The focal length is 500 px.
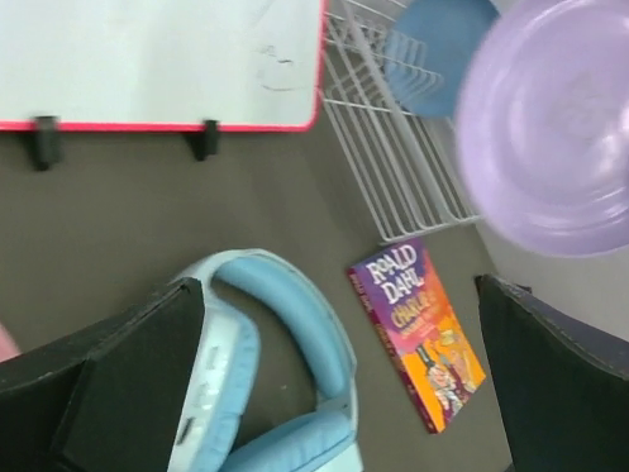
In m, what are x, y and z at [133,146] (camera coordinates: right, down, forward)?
(-0.151, -0.075, 0.418)

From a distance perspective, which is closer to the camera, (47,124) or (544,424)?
(544,424)

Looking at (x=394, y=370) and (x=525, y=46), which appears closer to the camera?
(x=525, y=46)

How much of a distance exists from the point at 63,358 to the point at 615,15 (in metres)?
0.36

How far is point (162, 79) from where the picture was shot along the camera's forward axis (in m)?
0.40

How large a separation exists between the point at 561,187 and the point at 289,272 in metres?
0.22

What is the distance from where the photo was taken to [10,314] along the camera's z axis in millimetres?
306

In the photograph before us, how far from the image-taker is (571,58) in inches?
12.35

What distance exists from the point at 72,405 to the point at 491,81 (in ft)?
0.99

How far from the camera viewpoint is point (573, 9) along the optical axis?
0.30m

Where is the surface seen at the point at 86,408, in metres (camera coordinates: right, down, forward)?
(-0.038, 0.029, 0.085)

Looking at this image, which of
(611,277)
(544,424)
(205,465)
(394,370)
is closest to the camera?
(544,424)

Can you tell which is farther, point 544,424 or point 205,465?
point 205,465

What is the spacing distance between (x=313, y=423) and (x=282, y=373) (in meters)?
0.10

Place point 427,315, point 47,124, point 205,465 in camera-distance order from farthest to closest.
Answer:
point 427,315
point 47,124
point 205,465

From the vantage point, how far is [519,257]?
2.667ft

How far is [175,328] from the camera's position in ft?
0.42

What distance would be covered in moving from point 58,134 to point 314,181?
0.892ft

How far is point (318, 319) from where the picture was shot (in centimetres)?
43.4

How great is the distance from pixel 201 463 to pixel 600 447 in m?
0.24

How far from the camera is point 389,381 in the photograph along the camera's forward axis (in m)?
0.51

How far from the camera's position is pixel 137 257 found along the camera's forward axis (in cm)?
37.9

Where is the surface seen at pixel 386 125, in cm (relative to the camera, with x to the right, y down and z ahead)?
(11.0, -16.7, 74.1)
